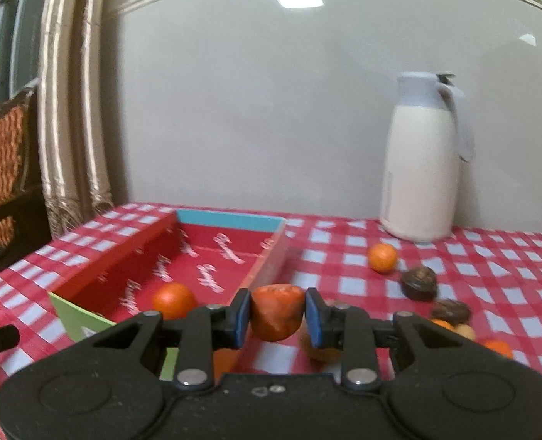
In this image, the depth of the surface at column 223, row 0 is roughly 48.7 cm.
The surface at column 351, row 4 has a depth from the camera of 42.5 cm.
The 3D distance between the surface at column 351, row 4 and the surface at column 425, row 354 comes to 59.4 cm.
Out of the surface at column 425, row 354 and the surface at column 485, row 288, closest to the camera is the surface at column 425, row 354.
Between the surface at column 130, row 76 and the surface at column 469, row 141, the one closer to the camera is the surface at column 469, row 141.
